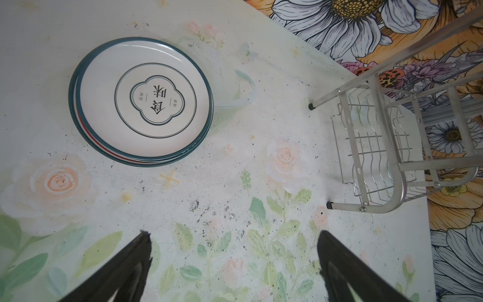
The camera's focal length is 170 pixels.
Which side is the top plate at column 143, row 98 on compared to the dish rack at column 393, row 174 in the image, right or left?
left
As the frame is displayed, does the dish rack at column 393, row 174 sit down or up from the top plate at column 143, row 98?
down
